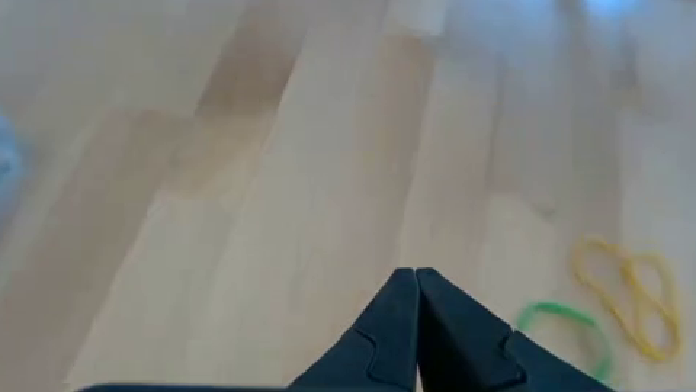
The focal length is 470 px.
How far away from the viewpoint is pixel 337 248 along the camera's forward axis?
26.3cm

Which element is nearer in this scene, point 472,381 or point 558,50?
point 472,381

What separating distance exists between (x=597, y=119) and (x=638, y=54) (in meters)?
0.087

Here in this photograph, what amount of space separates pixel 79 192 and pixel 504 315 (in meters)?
0.243

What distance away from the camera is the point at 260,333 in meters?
0.237

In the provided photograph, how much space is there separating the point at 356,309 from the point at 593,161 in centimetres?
19.5

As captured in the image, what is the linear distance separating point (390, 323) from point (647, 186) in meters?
0.311

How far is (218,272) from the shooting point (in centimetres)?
24.8

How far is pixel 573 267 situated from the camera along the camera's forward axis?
10.97 inches

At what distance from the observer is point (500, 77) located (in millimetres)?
339

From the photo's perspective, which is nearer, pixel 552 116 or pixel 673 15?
pixel 552 116

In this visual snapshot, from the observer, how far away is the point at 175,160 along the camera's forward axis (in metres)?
0.273

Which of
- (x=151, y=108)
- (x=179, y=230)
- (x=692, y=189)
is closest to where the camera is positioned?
(x=179, y=230)

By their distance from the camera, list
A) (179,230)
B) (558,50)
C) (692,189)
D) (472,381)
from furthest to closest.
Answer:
1. (558,50)
2. (692,189)
3. (179,230)
4. (472,381)

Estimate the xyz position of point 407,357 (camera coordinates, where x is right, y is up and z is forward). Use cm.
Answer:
(0.8, -2.2, 6.4)

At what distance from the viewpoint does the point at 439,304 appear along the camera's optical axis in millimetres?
83

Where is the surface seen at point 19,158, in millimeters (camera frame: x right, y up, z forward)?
(-180, 20, 259)

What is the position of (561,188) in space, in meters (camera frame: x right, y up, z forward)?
(0.140, 0.005, 0.304)

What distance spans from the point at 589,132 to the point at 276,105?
21.7cm

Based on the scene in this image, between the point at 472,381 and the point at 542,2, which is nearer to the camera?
the point at 472,381

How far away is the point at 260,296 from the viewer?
245mm

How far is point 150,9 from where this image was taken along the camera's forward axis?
32.1cm

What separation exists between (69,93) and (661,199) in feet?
1.261
